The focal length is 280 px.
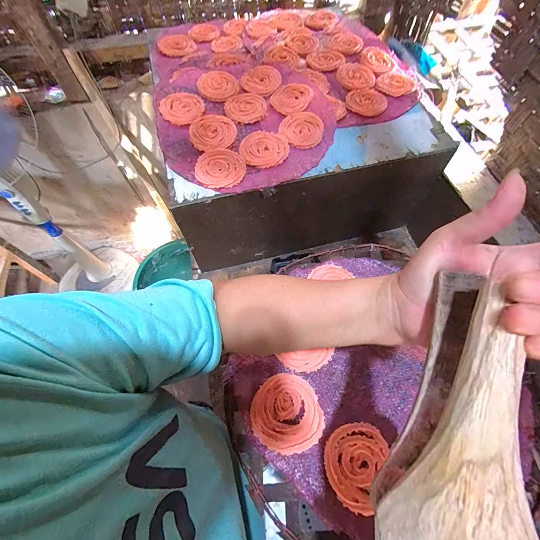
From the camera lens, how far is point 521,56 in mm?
564

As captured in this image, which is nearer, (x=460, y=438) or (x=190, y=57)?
(x=460, y=438)

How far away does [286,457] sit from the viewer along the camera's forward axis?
0.322 metres

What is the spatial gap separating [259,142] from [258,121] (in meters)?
0.061

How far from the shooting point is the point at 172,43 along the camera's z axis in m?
0.671

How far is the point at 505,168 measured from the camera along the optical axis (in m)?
0.634

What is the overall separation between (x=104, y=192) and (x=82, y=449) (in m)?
1.349

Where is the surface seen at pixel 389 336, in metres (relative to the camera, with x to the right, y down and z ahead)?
(0.095, 0.052, 0.225)

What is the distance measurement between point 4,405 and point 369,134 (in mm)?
603

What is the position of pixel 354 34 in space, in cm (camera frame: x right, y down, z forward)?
(20.1, -56.0, 67.3)

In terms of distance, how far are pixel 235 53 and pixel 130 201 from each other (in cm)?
94.2

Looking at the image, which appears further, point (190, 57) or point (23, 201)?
point (23, 201)

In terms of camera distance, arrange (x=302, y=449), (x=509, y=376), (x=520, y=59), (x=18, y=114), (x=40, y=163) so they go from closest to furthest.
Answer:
(x=509, y=376) < (x=302, y=449) < (x=520, y=59) < (x=18, y=114) < (x=40, y=163)

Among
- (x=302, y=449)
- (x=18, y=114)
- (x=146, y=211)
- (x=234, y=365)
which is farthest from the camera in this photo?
(x=146, y=211)

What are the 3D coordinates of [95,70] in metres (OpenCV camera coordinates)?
(-0.594, -0.678, 0.962)

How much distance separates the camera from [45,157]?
1.039 meters

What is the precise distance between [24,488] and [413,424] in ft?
0.731

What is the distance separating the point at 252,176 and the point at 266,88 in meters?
0.236

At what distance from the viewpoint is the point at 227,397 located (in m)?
0.349

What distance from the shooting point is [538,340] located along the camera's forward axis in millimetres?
138

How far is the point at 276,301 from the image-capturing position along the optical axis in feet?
0.856

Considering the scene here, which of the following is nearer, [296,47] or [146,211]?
[296,47]

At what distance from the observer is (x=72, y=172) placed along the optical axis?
1.129m
